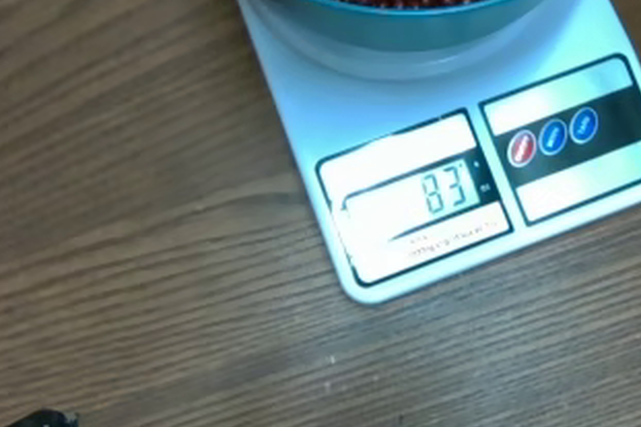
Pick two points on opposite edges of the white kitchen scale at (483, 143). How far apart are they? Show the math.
Actual size: about 15.0 cm
Edges: (291, 143), (618, 23)
Apparent size = sqrt((618 - 291)^2 + (143 - 23)^2) = 348 px
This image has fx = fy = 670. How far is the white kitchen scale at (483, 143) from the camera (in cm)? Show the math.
Distance from the camera = focal length * actual size / apparent size = 670 * 15.0 / 348 = 28.9 cm
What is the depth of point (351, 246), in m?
0.272
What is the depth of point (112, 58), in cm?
30.8
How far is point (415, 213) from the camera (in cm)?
27.5
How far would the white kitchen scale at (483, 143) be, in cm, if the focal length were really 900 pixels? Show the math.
Distance from the camera = focal length * actual size / apparent size = 900 * 15.0 / 348 = 38.8 cm
